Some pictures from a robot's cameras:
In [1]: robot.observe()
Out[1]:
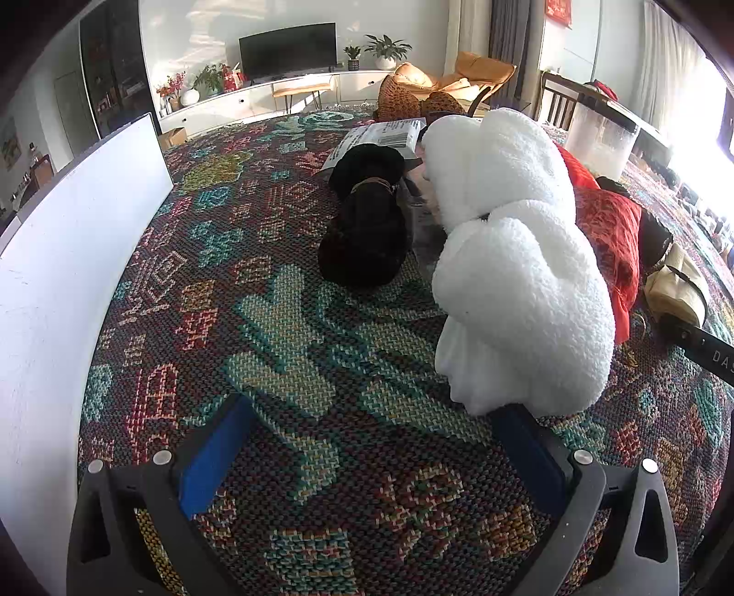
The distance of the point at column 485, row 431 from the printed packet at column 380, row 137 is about 232mm.
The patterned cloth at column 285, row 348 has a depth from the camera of 127mm.
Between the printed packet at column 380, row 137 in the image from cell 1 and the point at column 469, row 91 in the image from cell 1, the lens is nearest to the printed packet at column 380, row 137 in the image from cell 1.
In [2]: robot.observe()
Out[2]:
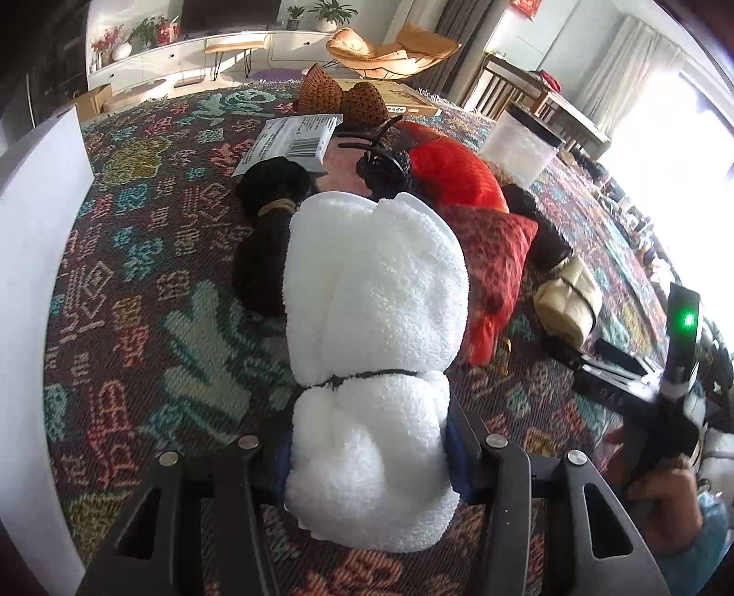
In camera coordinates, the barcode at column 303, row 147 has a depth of 201mm.
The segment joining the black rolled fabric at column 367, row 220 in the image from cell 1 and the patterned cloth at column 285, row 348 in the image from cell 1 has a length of 72mm.
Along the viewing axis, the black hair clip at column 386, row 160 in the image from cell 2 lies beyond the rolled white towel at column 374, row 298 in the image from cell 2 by 77mm.
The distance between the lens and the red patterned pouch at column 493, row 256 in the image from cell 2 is 170mm.
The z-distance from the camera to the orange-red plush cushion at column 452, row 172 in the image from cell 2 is 229mm.
